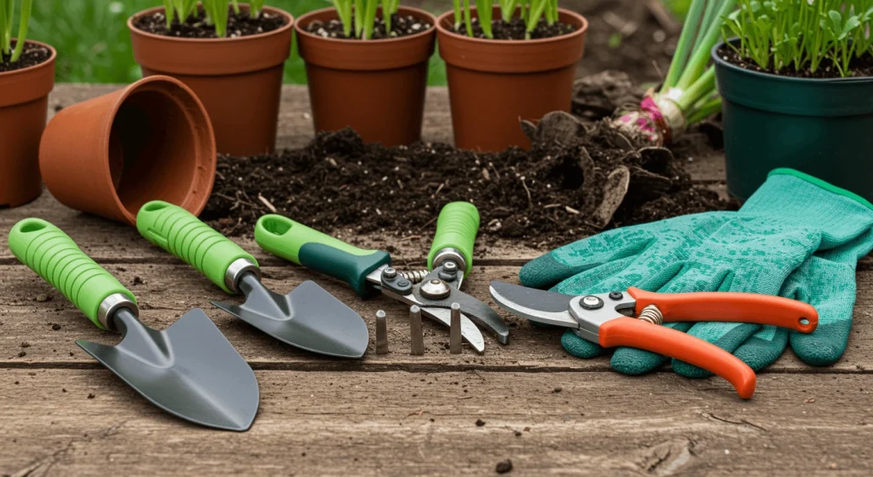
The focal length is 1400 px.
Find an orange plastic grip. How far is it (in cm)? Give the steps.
Location: (729, 307)
Edge pixels: (627, 293), (816, 317)
Span in the image = √((816 − 627)² + (317 − 293)²) = 191 px
True span ≈ 11.8 cm
Distance from the camera = focal length × true span ÷ span in the image = 1400 × 11.8 ÷ 191 = 86.5 cm
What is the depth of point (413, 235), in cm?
104.8
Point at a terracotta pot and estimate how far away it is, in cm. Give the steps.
Location: (130, 151)
Edge pixels: (39, 165), (214, 137)
Span in the image = √((214 − 39)² + (165 − 137)²) = 177 px
True span ≈ 13.8 cm
Distance from the camera = focal length × true span ÷ span in the image = 1400 × 13.8 ÷ 177 = 109.2 cm
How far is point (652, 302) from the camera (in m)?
0.879
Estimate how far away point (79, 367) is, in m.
0.874
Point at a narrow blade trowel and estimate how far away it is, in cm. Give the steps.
Location: (143, 350)
Edge pixels: (12, 229), (251, 421)
Span in the image = √((251 − 12)² + (421 − 229)²) = 307 px
True span ≈ 18.9 cm
Distance from the camera = focal length × true span ÷ span in the image = 1400 × 18.9 ÷ 307 = 86.2 cm
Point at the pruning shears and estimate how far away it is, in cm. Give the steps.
Location: (651, 313)
Edge pixels: (494, 299), (811, 331)
Span in the image = √((811 − 494)² + (331 − 299)²) = 319 px
True span ≈ 19.8 cm
Distance from the camera = focal length × true span ÷ span in the image = 1400 × 19.8 ÷ 319 = 86.9 cm
